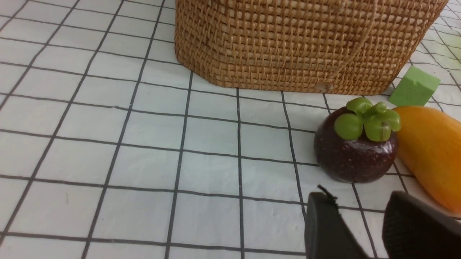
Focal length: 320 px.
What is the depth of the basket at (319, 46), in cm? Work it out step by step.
Actual span ≈ 24.7 cm
Opposite edges: (174, 47), (415, 47)
Apparent span = 415 - 174 = 241 px
Depth = focal length · actual span / apparent span = 320 · 24.7 / 241 = 32.8 cm
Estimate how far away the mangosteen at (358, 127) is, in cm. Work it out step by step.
Actual span ≈ 6.9 cm
Opposite edges: (348, 182), (365, 98)
Apparent span = √((365 - 348)² + (182 - 98)²) = 86 px
Depth = focal length · actual span / apparent span = 320 · 6.9 / 86 = 25.7 cm
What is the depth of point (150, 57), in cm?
34.6
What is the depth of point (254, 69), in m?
0.323
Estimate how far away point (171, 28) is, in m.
0.394
